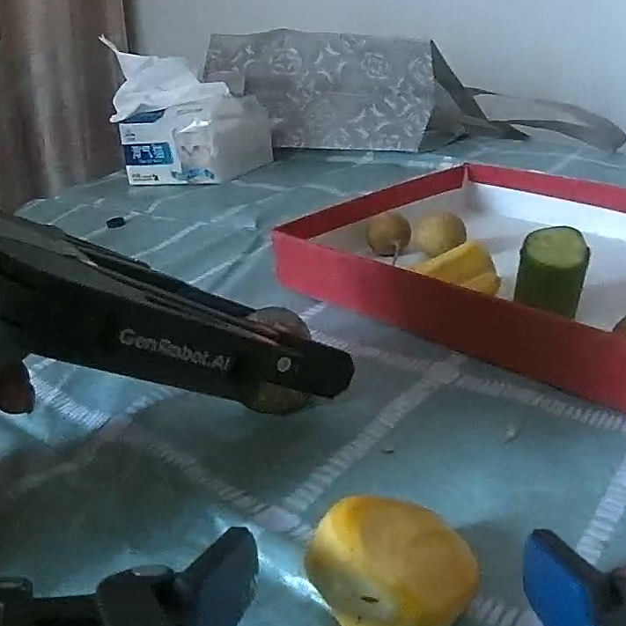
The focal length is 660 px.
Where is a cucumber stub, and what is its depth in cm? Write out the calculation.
Position in the image: (551, 273)
Endpoints: (520, 262), (585, 276)
Span in pixels = sqrt((585 - 520)^2 + (276 - 262)^2) = 66 px
Physical span ≈ 3.1 cm
Distance = focal length * physical span / span in pixels = 660 * 3.1 / 66 = 31.0 cm
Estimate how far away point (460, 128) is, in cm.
66.3
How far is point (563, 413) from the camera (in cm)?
24.9
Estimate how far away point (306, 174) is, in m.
0.597
